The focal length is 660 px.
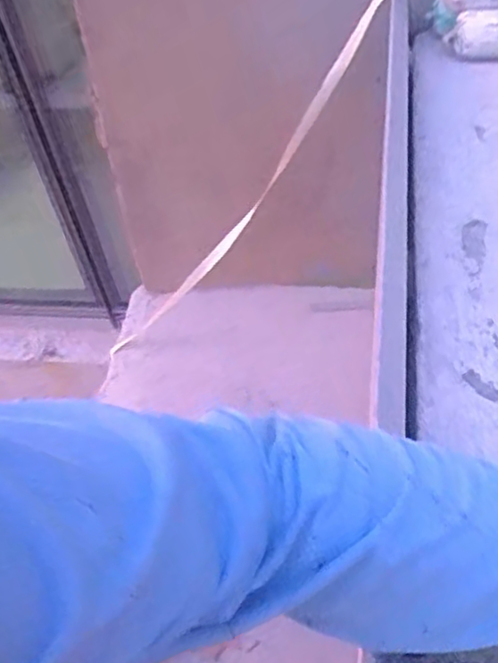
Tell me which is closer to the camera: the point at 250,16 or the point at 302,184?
the point at 302,184

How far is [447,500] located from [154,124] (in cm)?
128.7

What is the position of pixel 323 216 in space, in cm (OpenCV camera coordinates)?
(11.4, -16.7, 101.5)

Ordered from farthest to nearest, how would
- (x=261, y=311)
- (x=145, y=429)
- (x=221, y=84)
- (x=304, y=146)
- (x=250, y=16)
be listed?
(x=221, y=84) → (x=250, y=16) → (x=261, y=311) → (x=304, y=146) → (x=145, y=429)

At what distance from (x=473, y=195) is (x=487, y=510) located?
41.9 centimetres

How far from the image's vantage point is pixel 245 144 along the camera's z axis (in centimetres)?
154.5

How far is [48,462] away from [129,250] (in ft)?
4.905

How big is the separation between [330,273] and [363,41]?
0.336 metres

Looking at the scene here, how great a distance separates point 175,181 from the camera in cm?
153.8

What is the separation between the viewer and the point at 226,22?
4.023 feet

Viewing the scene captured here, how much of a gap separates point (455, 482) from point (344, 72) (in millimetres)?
751

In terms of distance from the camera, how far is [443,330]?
48.4 cm

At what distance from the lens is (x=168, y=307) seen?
3.560 feet

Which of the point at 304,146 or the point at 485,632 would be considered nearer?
the point at 485,632

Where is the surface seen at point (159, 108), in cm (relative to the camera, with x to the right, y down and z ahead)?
(-17.3, -43.2, 139.8)

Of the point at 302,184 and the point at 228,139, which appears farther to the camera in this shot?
the point at 228,139

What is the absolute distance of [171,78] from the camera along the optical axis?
52.83 inches

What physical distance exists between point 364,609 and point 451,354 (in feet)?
0.834

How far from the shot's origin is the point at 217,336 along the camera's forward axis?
3.547ft

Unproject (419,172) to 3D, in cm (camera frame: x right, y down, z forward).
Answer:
(16.5, -15.0, 65.2)

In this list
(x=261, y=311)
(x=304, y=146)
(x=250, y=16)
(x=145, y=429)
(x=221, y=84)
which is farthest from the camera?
(x=221, y=84)

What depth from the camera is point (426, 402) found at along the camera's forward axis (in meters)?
0.435

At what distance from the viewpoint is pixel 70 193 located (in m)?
1.681
